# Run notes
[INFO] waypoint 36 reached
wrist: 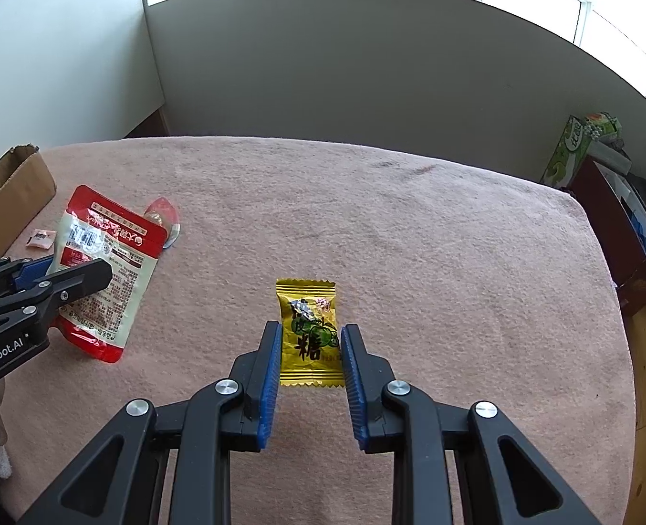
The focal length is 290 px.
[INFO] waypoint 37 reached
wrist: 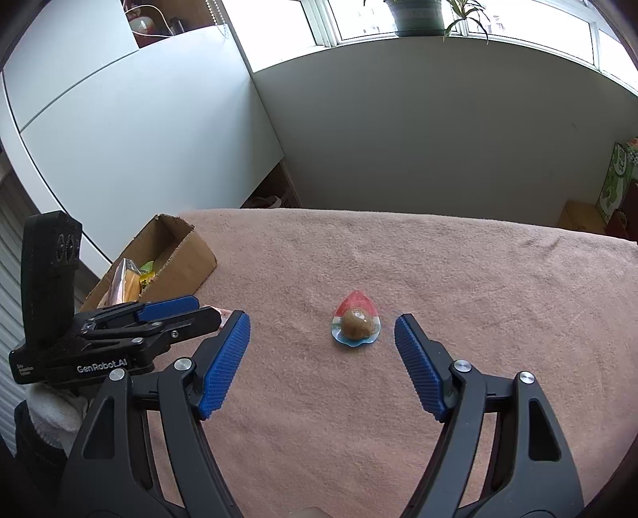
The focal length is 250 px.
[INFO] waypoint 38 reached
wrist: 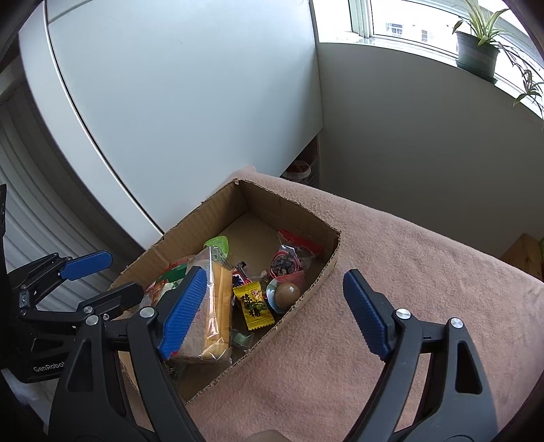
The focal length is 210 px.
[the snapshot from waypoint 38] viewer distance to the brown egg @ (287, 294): 18.9 cm
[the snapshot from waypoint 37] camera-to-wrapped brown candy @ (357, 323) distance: 18.3 cm
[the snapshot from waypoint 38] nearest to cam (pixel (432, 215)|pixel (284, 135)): pixel (284, 135)
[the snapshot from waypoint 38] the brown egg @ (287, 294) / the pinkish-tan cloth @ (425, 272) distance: 17.4 cm
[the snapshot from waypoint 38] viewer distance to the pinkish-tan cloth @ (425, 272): 20.0 cm
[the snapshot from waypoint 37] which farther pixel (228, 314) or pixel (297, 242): pixel (297, 242)
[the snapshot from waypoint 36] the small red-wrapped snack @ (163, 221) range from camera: 18.4 cm
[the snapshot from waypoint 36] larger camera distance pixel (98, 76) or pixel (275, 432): pixel (98, 76)
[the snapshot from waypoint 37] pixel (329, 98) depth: 57.6 cm
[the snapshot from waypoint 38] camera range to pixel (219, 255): 20.6 cm
